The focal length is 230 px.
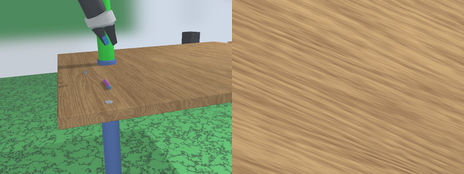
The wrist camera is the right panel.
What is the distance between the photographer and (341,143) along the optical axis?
0.274m

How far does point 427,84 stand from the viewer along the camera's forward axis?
0.288 metres

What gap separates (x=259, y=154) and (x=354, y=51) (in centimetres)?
16.5

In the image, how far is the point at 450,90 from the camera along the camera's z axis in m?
0.289

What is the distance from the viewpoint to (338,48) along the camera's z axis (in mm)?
285

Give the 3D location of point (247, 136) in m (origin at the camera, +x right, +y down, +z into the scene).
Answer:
(-0.116, 0.058, 0.268)

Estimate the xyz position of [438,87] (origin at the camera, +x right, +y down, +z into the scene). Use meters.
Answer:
(0.113, 0.001, 0.288)

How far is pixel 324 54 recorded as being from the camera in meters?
0.283

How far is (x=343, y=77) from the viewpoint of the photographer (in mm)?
282

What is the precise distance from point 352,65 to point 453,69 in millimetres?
127

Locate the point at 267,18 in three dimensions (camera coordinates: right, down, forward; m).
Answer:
(-0.097, -0.082, 0.282)

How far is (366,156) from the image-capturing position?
275mm

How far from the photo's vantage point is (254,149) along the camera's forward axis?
0.876 feet

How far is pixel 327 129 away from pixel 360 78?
73 mm

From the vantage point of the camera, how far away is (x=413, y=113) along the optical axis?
28.3 cm

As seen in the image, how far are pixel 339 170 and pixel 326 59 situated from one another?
13.3cm
